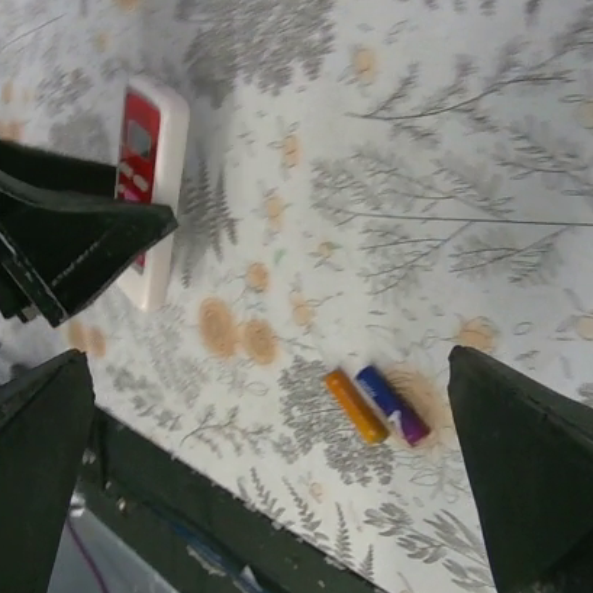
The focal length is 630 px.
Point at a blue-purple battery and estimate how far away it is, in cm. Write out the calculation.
Pixel: (402, 418)
Opposite edges: (360, 371), (421, 439)
Span in pixels = sqrt((421 - 360)**2 + (439 - 371)**2) = 91 px
Actual span ~ 4.4 cm
Distance from the camera = focal length * actual span / span in pixels = 630 * 4.4 / 91 = 30.5 cm
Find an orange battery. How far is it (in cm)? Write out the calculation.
Pixel: (364, 418)
Opposite edges: (331, 374), (381, 442)
Span in pixels = sqrt((381 - 331)**2 + (442 - 374)**2) = 84 px
Actual span ~ 4.2 cm
Distance from the camera = focal length * actual span / span in pixels = 630 * 4.2 / 84 = 31.5 cm
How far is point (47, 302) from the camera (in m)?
0.316
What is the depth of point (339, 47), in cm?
29.3
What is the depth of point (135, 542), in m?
0.540
